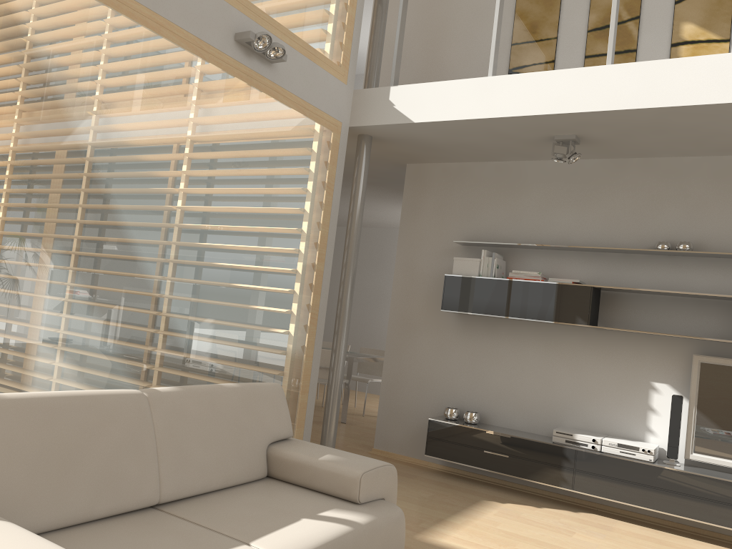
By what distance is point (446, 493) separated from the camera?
4703mm

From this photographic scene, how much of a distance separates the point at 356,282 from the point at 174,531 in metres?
8.47

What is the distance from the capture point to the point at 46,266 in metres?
2.95

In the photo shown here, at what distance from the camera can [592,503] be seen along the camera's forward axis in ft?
15.7

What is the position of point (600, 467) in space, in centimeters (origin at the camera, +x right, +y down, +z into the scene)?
(167, 138, 452)

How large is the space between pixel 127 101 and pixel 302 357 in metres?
2.22

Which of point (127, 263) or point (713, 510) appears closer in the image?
point (127, 263)

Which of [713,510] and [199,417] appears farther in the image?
[713,510]

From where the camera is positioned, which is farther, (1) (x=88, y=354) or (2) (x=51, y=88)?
(1) (x=88, y=354)

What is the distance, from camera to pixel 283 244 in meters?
4.41

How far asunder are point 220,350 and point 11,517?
6.76 feet

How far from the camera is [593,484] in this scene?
453 centimetres

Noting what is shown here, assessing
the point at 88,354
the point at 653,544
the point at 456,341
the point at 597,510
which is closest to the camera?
the point at 88,354

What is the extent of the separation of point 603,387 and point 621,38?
2.77 m

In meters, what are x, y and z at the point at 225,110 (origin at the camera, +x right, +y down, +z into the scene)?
(-0.85, -1.00, 3.86)

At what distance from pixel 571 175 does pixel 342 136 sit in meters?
1.89

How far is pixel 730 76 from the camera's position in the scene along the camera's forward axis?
3.66m

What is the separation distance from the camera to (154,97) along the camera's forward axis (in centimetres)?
340

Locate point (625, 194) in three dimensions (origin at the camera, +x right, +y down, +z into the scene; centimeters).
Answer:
(202, -62, 494)

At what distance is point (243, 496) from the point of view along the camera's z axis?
8.70ft

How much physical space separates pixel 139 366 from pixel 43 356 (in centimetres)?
56

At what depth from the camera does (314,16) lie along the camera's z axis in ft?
14.9

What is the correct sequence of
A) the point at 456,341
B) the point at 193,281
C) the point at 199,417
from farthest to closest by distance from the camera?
the point at 456,341 → the point at 193,281 → the point at 199,417
